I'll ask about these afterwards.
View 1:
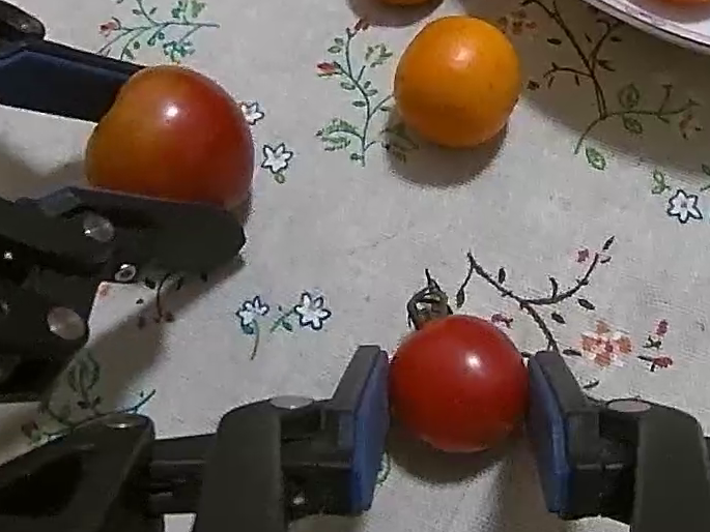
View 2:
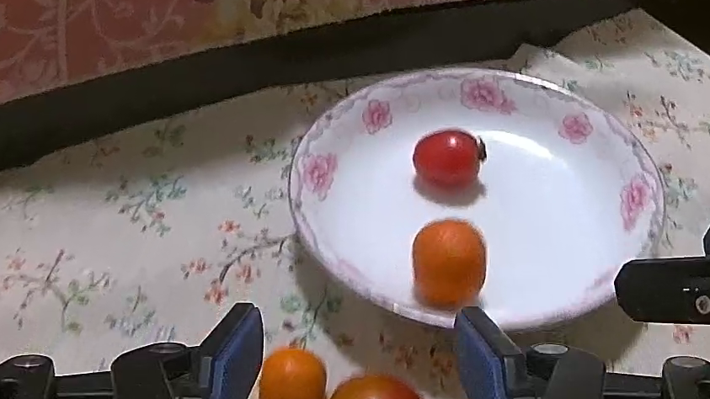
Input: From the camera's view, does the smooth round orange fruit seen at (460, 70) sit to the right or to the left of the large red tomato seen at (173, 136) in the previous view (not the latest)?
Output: right
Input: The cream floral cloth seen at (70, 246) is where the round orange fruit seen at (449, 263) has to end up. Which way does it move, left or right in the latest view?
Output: left
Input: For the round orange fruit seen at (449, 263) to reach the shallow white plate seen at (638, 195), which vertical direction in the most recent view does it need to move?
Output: up
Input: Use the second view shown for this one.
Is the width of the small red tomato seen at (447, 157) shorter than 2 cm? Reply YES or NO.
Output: NO
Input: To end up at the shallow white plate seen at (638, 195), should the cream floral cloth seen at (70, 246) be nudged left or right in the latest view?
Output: right
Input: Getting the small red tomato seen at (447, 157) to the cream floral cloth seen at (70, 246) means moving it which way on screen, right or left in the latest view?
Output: left
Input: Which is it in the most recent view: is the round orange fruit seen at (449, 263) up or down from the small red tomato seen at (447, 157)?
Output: down
